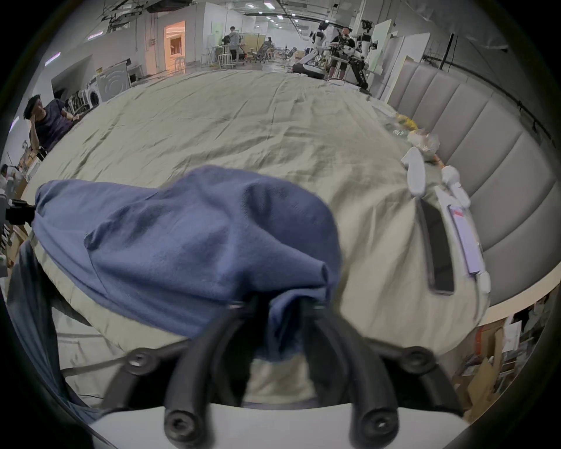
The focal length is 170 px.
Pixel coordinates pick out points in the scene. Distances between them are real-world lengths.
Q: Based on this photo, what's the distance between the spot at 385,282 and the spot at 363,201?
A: Roughly 4.2 inches
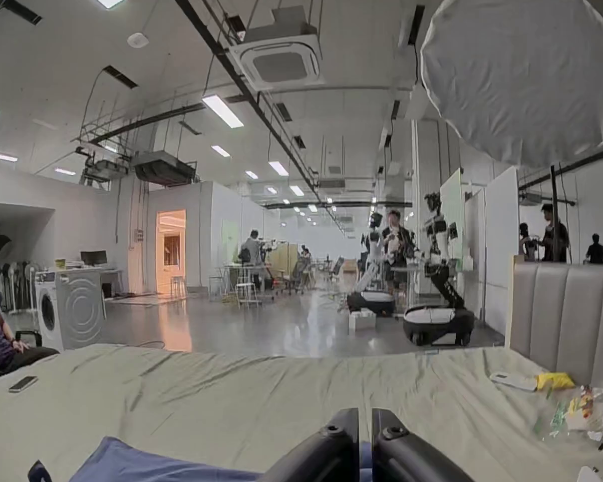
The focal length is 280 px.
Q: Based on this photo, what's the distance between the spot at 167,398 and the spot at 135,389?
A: Roughly 5.4 inches
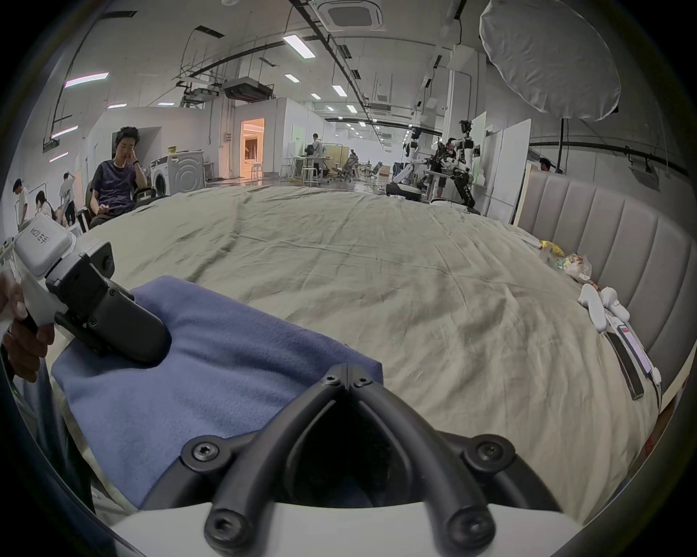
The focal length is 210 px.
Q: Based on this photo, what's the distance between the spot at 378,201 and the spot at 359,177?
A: Roughly 245.4 inches
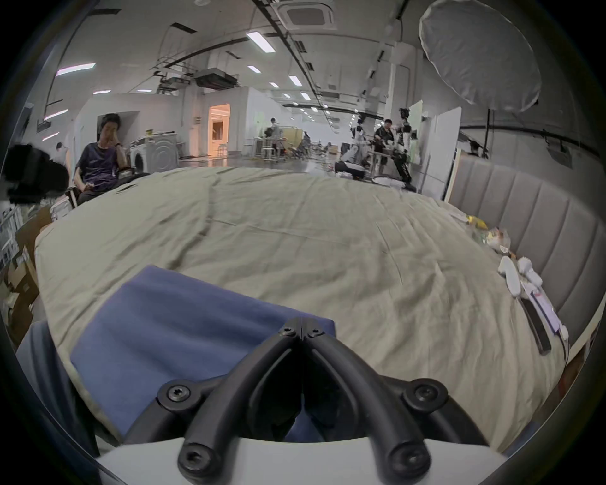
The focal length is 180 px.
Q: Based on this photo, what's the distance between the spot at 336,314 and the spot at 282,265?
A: Roughly 4.1 inches
